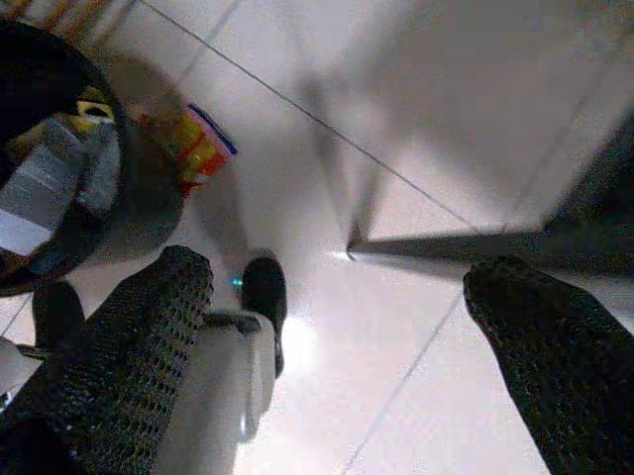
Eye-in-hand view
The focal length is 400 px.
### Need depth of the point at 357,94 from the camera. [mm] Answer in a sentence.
Relative to the camera, the point at 357,94 sits at a depth of 616 millimeters.

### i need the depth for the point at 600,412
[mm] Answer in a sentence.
The camera is separated from the point at 600,412 by 60 millimeters.

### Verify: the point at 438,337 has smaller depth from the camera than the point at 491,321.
Nope.

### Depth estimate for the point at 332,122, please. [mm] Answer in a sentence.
Relative to the camera, the point at 332,122 sits at a depth of 614 millimeters.

